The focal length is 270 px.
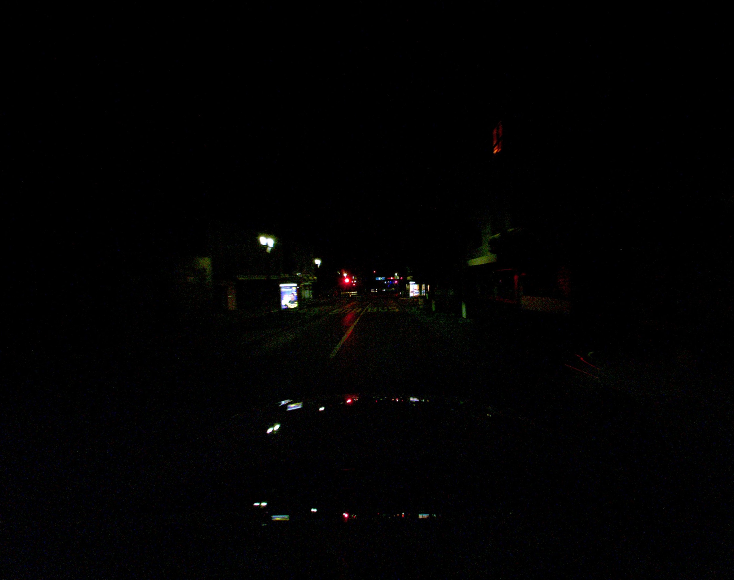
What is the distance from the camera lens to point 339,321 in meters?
14.1

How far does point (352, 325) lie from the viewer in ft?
39.3

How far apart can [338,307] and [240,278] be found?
9.48 meters

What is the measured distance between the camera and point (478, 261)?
1809cm

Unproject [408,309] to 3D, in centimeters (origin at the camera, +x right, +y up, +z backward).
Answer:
(246, -139, -1841)

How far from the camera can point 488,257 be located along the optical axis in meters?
16.4

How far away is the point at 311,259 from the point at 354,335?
44.5 metres

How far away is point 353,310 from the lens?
70.8 ft

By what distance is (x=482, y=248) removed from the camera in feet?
67.6

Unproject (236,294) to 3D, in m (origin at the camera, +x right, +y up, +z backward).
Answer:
(-12.84, -0.55, -26.04)

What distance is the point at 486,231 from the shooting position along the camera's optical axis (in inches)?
772

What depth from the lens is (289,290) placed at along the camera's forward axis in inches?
802

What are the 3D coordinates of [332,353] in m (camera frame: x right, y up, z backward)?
(-1.00, -1.60, -6.83)

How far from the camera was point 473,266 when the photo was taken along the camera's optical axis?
63.3 feet
